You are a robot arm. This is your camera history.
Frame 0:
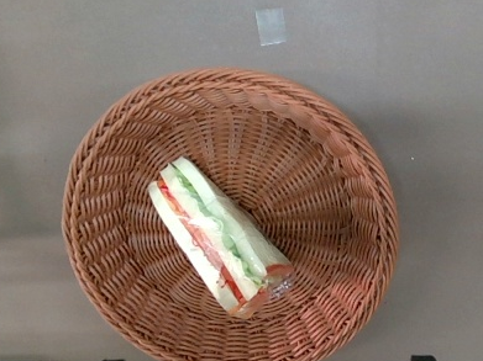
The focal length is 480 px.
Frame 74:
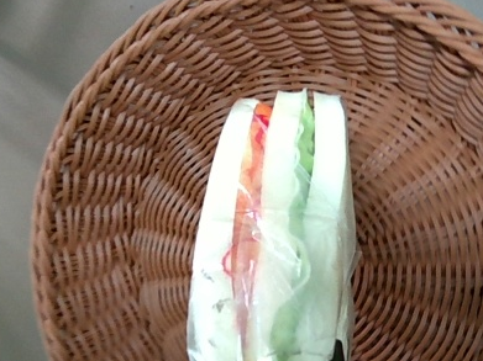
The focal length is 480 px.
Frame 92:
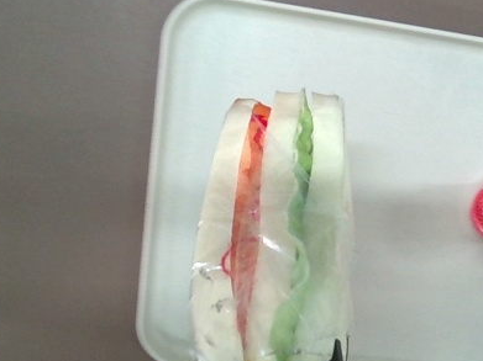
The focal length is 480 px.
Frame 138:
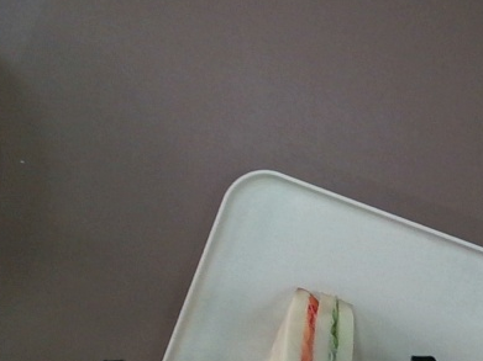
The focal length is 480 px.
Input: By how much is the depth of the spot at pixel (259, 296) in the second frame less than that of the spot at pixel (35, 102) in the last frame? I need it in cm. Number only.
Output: 28.3
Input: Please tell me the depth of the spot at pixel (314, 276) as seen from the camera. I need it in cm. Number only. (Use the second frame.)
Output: 14.5
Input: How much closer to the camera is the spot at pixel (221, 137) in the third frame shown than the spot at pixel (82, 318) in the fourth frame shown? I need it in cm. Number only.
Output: 22.3
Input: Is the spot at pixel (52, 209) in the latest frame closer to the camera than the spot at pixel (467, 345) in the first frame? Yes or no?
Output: yes
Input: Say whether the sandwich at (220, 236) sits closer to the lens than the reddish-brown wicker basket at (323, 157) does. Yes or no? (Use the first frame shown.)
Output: yes
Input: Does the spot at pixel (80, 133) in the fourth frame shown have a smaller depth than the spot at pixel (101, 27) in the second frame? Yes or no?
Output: no
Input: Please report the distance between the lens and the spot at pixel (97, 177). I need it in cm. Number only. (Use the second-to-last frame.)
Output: 35.1
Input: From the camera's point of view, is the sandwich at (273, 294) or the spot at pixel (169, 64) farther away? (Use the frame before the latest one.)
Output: spot at pixel (169, 64)
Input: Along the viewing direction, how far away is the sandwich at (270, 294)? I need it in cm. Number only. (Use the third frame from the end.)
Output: 13.9
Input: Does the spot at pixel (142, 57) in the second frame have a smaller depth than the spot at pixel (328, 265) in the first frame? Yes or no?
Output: yes
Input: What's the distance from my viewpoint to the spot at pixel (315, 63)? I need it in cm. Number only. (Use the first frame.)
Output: 43.1
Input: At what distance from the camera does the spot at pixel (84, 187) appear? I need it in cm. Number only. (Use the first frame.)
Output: 43.8
